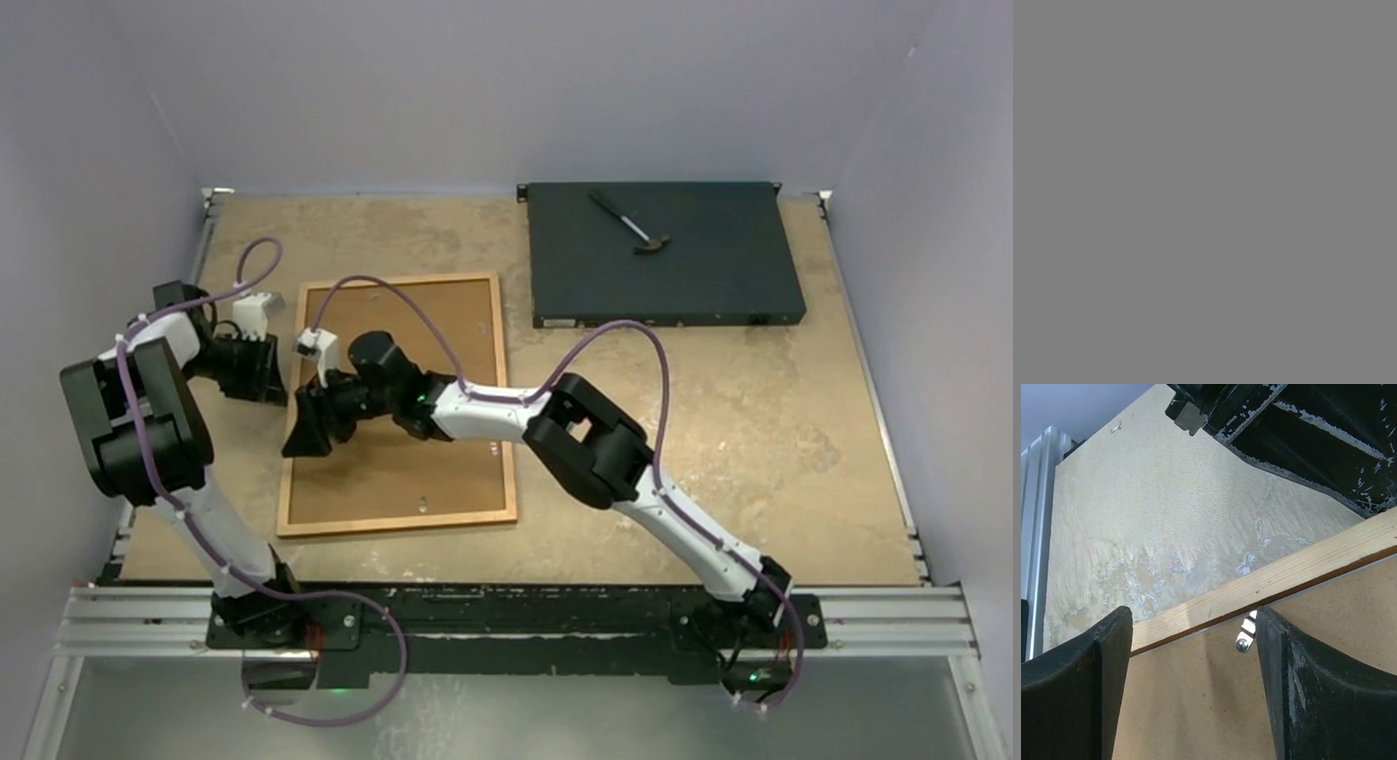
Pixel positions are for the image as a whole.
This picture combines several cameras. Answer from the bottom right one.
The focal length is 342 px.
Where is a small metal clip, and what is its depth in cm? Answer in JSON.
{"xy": [1244, 636], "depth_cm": 16.2}
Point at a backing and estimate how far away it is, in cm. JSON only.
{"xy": [1392, 620], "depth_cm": 12.7}
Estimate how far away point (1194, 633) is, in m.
0.18
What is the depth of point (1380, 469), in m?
0.11
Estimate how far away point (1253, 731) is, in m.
0.15
